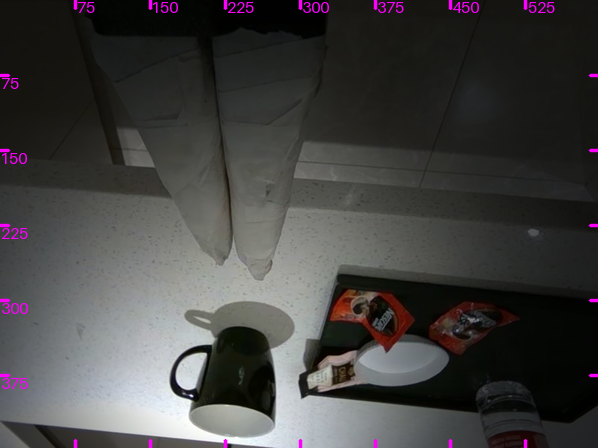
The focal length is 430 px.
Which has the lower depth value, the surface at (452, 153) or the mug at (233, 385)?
the mug at (233, 385)
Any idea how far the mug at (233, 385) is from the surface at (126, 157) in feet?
roughly 3.7 feet
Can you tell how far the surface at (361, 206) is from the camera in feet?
roughly 1.1 feet
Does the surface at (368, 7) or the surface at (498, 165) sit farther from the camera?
the surface at (498, 165)
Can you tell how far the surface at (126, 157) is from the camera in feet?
roughly 4.4 feet
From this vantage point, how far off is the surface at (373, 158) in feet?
roughly 4.3 feet
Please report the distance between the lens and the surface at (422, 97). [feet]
roughly 3.9 feet
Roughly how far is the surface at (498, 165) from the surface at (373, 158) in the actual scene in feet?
roughly 1.2 feet
